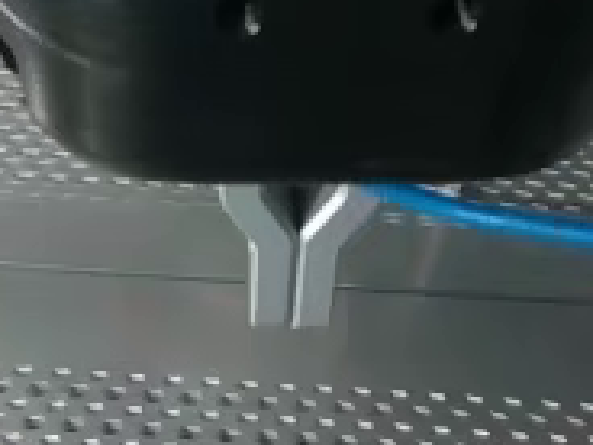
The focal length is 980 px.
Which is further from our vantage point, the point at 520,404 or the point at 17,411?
the point at 520,404

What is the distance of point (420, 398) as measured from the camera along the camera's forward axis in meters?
0.52

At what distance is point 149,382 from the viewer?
511 millimetres

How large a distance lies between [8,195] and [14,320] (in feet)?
0.31

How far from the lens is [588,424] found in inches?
20.70

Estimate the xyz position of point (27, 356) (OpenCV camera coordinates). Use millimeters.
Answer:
(-144, 72, 512)

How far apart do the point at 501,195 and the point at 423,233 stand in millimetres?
63

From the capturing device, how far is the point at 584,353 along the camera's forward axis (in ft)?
1.82

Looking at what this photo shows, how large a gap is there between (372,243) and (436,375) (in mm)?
95

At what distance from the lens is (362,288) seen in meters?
0.57

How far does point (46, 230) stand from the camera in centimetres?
56.9

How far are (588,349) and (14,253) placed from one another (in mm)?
329

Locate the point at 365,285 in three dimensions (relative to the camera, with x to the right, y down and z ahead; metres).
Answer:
(0.040, 0.036, 0.570)

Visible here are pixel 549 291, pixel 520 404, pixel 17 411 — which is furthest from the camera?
pixel 549 291

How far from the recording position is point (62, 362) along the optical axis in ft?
1.68

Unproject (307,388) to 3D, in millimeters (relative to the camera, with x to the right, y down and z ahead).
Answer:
(6, 88, 520)

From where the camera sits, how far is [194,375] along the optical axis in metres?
0.52

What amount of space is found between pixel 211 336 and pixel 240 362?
2.2 cm

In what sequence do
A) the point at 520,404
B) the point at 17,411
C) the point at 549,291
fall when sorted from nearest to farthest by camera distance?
the point at 17,411
the point at 520,404
the point at 549,291

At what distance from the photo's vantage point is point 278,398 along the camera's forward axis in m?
0.51

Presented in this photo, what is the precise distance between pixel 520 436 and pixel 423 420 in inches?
2.00
